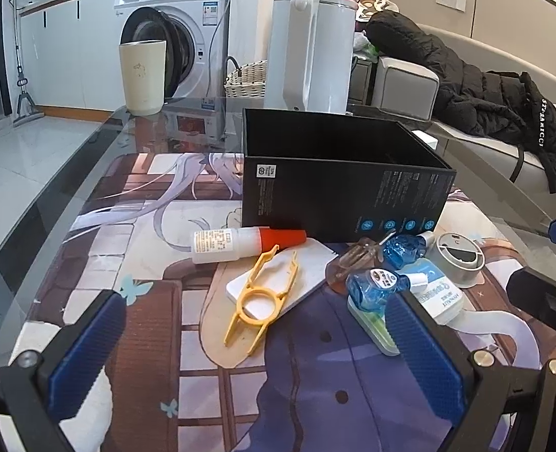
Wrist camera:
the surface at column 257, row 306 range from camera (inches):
7.3
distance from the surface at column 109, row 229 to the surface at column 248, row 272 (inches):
5.0
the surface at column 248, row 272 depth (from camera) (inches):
8.2
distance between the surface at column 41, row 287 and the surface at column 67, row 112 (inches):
82.2
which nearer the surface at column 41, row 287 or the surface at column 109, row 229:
surface at column 41, row 287
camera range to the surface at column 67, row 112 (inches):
64.5
